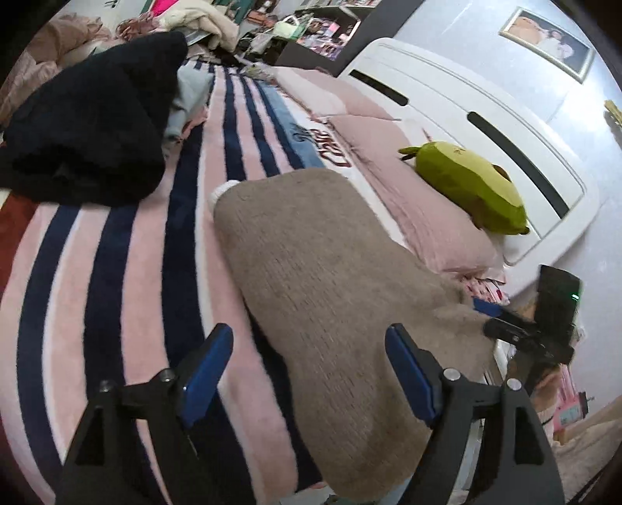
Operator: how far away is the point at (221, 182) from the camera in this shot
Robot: It's about 279 mm away.
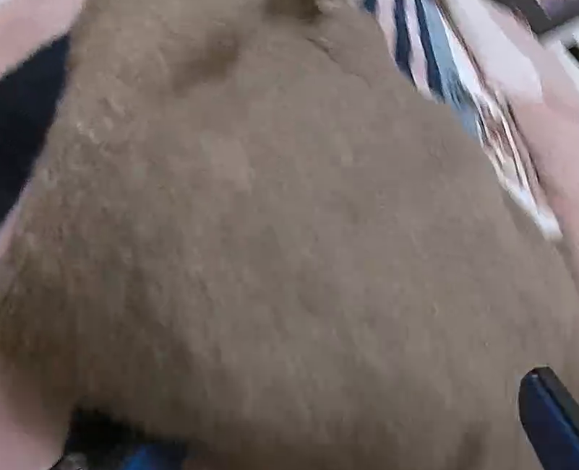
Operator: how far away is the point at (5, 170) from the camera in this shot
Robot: It's about 105 mm away.
